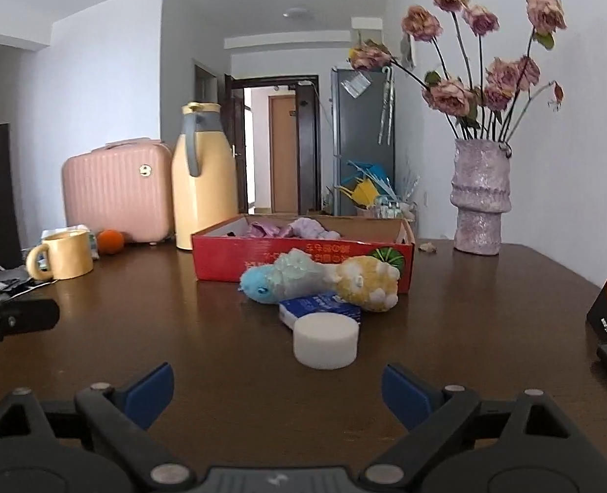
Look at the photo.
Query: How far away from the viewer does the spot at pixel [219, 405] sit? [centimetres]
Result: 25.2cm.
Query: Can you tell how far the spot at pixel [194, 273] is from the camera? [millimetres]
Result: 579mm.
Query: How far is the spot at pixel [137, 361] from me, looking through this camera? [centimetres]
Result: 30.7cm.
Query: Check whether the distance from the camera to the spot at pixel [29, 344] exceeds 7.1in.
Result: Yes.
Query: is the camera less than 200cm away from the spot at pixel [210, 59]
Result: No.
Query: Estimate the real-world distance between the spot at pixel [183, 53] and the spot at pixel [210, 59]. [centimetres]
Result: 81.1cm.
